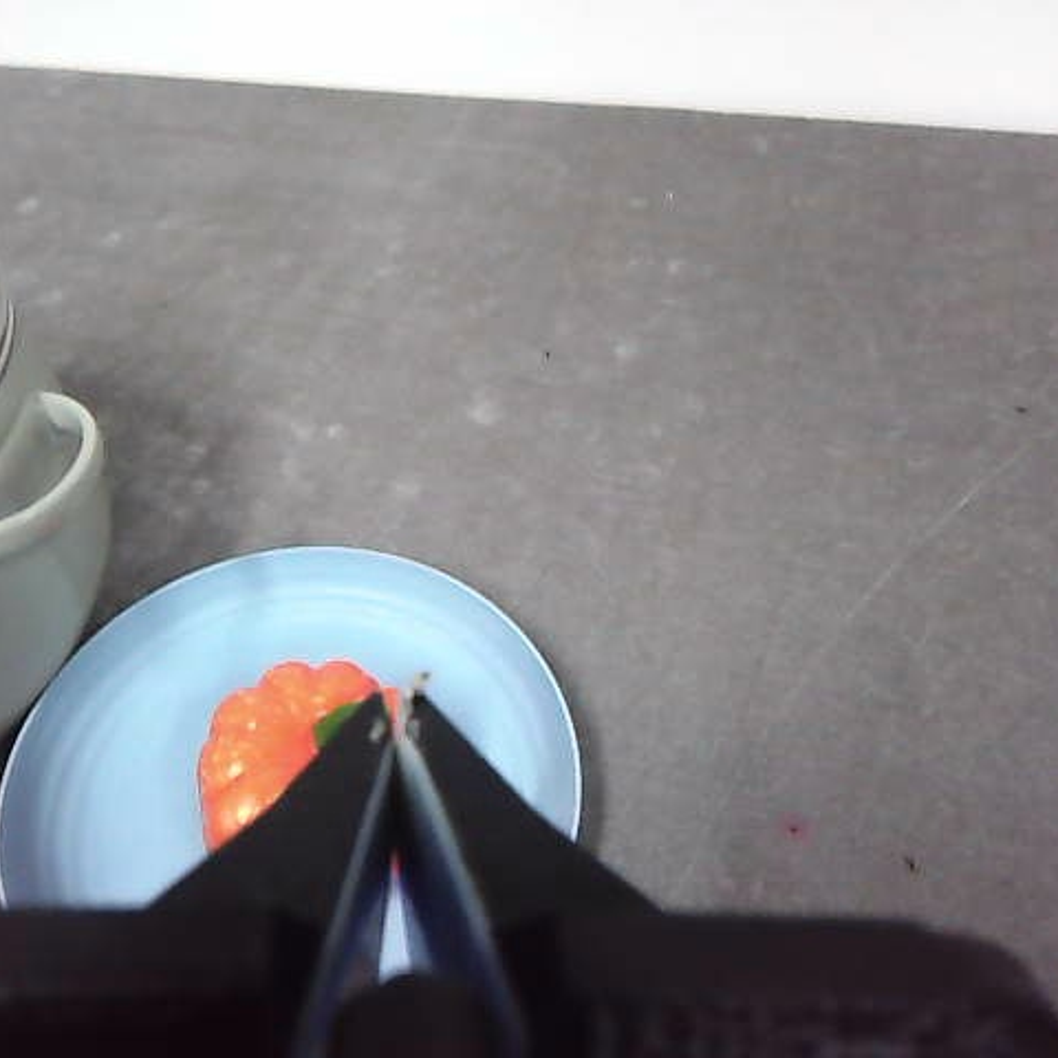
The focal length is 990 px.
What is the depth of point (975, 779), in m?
0.350
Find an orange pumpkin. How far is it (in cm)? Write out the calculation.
Pixel: (258, 748)
Edges: (201, 801), (332, 661)
Size in pixels = √((332 − 201)² + (801 − 661)²) = 192 px
Physical size ≈ 6.1 cm
Depth = focal length × physical size ÷ size in pixels = 990 × 6.1 ÷ 192 = 31.5 cm
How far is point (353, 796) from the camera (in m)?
0.097
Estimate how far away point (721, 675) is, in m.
0.386
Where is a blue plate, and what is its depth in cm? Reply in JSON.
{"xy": [98, 803], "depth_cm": 36.5}
